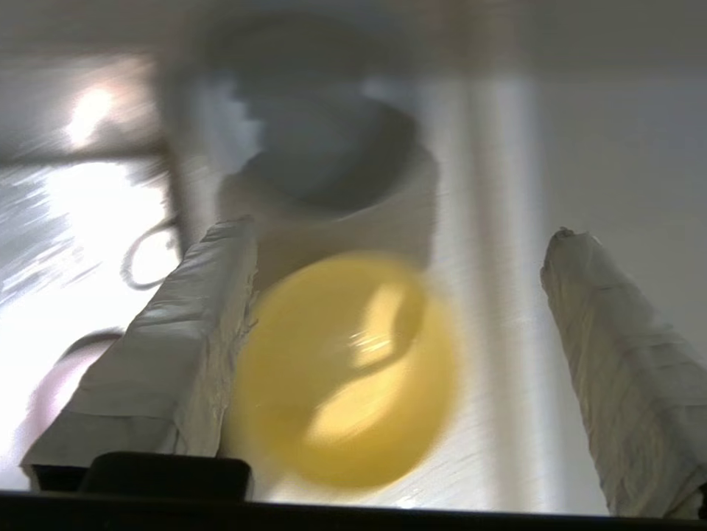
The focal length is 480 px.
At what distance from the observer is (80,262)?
44.4 centimetres

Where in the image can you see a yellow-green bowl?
(343,369)

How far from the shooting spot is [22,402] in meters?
0.430

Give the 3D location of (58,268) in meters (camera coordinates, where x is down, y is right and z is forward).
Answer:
(0.002, -0.274, 0.439)

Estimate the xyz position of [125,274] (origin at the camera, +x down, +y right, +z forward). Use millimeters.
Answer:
(9, -216, 449)

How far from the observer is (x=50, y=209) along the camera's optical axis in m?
0.435

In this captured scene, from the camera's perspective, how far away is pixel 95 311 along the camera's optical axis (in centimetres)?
44.6

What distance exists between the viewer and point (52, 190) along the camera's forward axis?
1.427ft

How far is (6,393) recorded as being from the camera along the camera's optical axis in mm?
426

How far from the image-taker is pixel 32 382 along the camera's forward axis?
0.432 metres

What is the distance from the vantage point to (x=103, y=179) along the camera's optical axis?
44.6 centimetres

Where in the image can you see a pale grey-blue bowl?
(326, 158)
